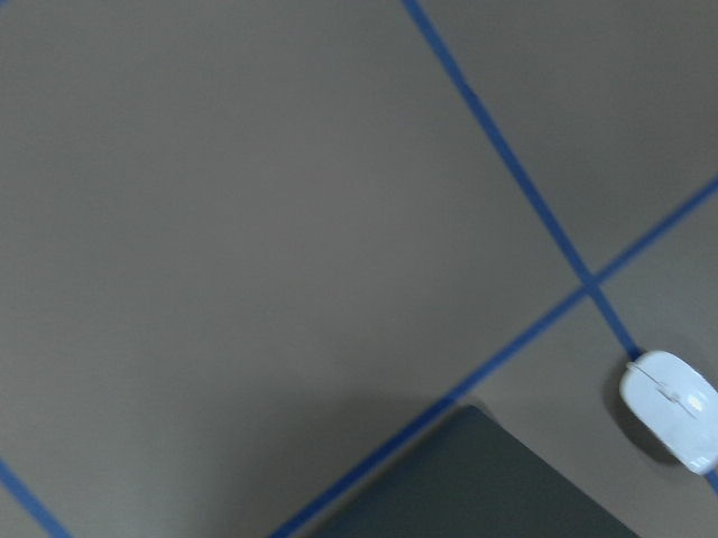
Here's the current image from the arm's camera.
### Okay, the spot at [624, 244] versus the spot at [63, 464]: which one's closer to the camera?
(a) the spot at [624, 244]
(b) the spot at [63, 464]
b

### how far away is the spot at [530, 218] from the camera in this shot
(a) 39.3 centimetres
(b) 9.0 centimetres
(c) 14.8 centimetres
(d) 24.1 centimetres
a

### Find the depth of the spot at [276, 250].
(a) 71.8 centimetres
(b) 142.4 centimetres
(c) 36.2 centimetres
c

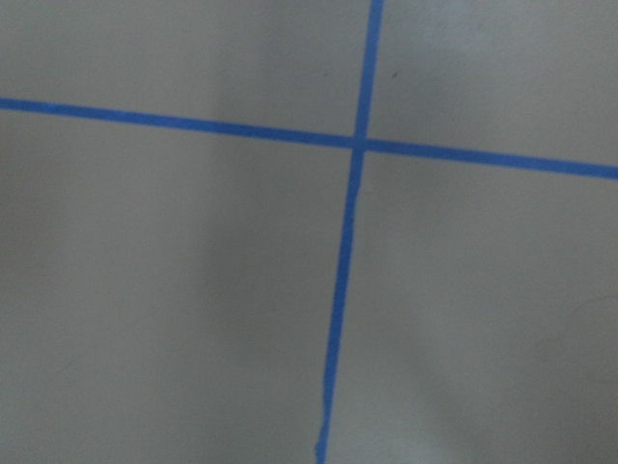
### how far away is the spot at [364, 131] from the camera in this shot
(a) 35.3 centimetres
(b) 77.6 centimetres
a

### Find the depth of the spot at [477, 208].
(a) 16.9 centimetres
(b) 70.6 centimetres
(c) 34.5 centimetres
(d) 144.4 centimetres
c

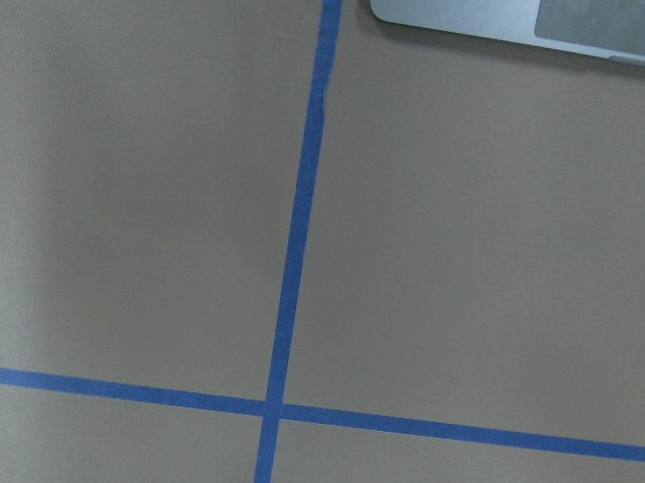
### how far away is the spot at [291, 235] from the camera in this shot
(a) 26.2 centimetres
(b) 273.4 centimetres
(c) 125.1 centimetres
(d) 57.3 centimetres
a

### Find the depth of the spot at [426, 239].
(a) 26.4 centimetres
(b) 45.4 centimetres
a

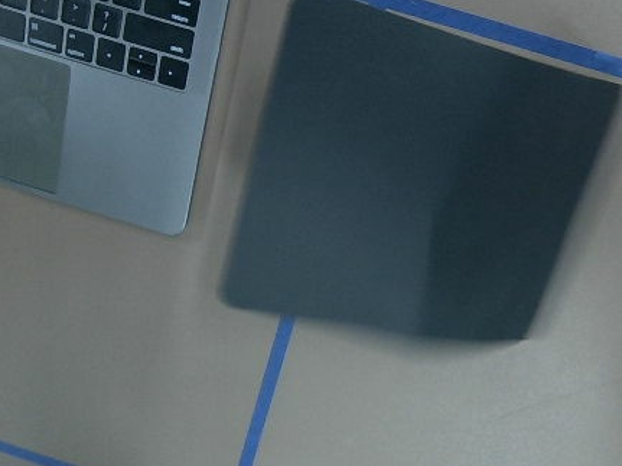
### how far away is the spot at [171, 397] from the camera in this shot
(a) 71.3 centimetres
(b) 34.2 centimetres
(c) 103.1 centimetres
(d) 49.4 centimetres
d

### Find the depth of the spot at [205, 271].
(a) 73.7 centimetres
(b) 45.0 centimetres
b

